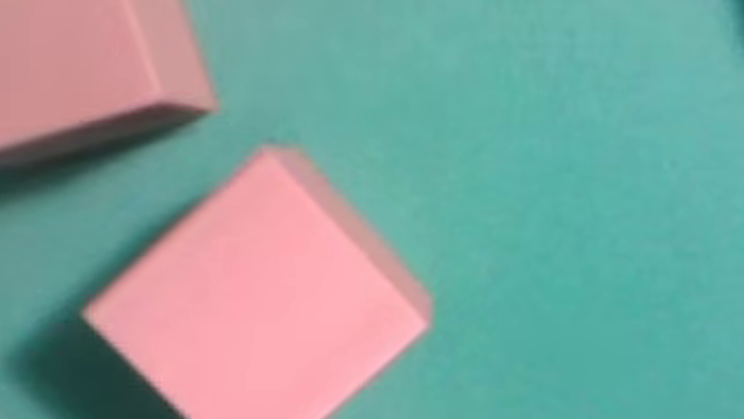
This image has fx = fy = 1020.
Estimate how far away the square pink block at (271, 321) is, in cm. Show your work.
True size: about 2.9 cm
Endpoints: (182, 222), (342, 401)
Size in the image = sqrt((342 - 182)^2 + (401 - 222)^2) = 240 px
Distance from the camera = focal length * true size / size in the image = 1020 * 2.9 / 240 = 12.3 cm
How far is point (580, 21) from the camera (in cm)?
14.8
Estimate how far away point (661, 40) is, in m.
0.150
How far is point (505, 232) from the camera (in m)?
0.154
